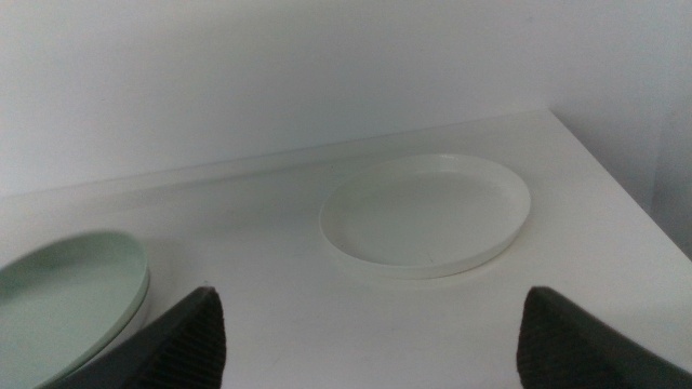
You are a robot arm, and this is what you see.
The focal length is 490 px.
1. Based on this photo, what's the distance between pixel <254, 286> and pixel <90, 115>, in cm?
36.6
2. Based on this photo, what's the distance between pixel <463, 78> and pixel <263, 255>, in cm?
32.5
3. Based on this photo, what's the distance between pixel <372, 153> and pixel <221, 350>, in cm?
48.9
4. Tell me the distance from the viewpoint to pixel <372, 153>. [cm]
59.3
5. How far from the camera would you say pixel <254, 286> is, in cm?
41.1
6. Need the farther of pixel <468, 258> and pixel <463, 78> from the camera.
pixel <463, 78>
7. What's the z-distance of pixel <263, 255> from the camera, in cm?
45.0
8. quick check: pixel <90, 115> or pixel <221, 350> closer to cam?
pixel <221, 350>
